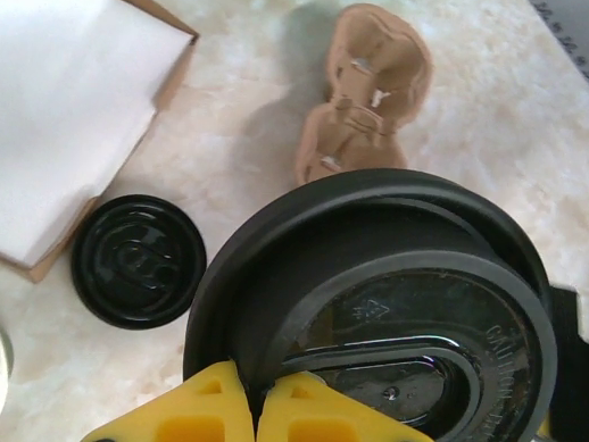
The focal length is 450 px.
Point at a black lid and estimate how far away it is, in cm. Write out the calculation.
Location: (139, 253)
Opposite edges: (111, 322), (163, 200)
Apparent size = √((163 - 111)² + (322 - 200)²) = 133 px
True size ≈ 8.8 cm
Depth = focal length · true size / apparent size = 450 · 8.8 / 133 = 29.8 cm
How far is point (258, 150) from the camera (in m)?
0.387
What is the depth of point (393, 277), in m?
0.084
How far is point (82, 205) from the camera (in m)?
0.287
